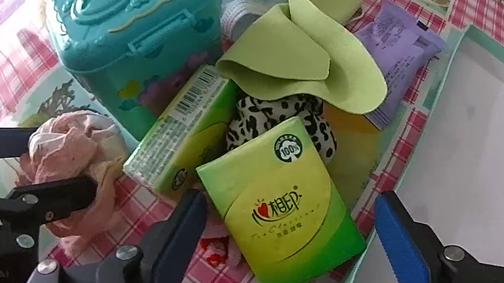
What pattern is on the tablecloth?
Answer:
red and white checks
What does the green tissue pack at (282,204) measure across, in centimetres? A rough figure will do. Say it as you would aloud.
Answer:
five centimetres
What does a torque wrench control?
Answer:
how tightly a bolt is turned
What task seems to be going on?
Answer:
picking up a green pack
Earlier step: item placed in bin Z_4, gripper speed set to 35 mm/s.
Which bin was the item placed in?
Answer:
Z_4
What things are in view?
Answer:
green packs, teal box, cloths, purple packet, white tray
